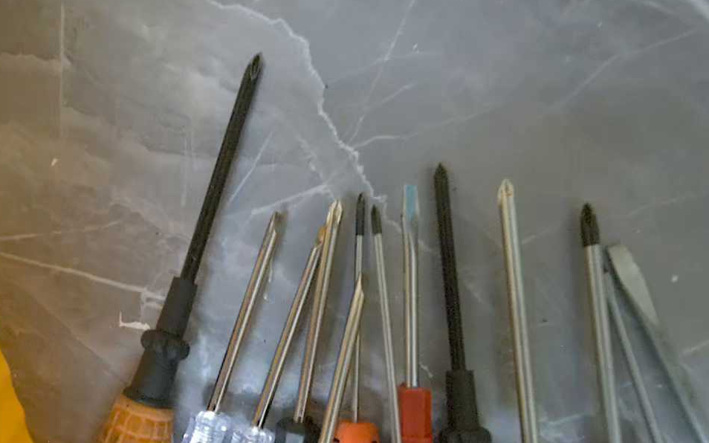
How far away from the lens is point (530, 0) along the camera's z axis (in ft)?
0.65

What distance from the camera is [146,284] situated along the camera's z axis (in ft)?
0.59

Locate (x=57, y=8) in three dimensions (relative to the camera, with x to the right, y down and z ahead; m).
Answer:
(-0.121, -0.080, 0.200)

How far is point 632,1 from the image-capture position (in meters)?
0.20

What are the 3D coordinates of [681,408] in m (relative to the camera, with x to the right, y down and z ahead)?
(0.100, 0.056, 0.171)

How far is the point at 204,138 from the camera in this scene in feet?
0.62

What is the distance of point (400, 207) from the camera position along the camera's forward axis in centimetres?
18.5

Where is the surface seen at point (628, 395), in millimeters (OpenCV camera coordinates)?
(86, 54, 175)

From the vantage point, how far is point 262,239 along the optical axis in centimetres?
18.1

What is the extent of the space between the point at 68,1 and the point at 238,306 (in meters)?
0.14

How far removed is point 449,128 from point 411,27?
37 millimetres

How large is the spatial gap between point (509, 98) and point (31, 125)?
0.18 m

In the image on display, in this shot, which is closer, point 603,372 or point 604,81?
point 603,372

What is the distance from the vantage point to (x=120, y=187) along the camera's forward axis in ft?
0.61

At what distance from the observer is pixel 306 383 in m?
0.17

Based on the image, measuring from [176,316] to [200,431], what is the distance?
3.9cm

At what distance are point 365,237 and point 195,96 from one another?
0.08 metres

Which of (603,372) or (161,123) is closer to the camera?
(603,372)

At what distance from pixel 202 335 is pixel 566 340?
4.91 inches

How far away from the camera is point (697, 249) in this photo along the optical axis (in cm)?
18.2
